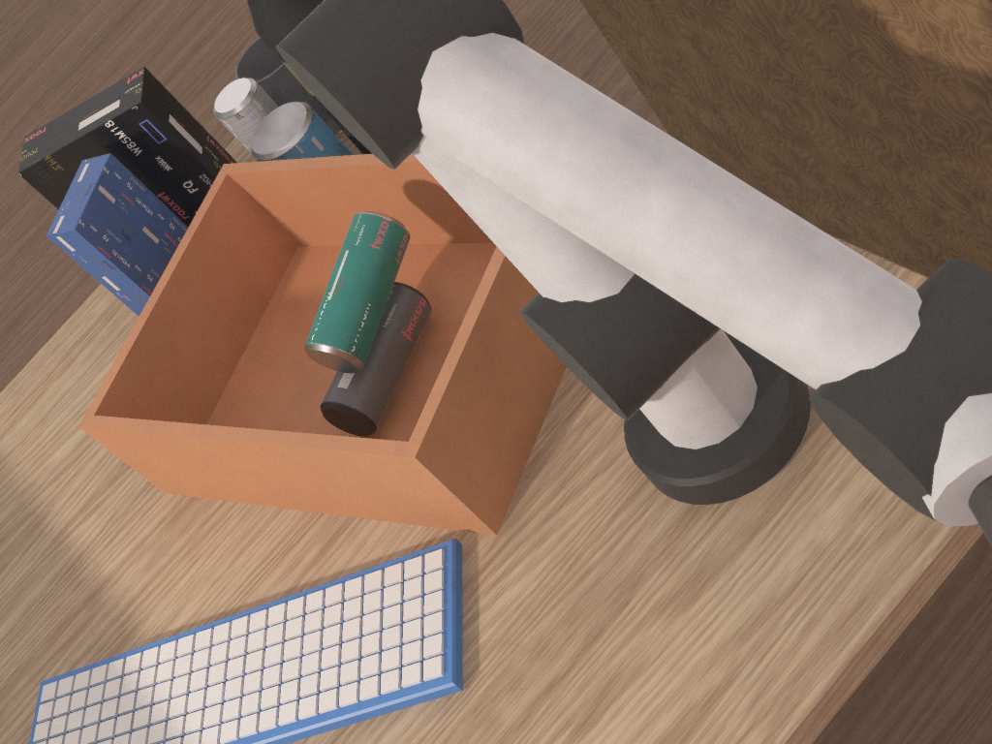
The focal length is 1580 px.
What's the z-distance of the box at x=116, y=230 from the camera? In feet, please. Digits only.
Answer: 5.0
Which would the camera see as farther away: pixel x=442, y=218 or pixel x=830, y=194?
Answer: pixel x=830, y=194
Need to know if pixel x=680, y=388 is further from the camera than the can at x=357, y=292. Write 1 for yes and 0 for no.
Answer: 0
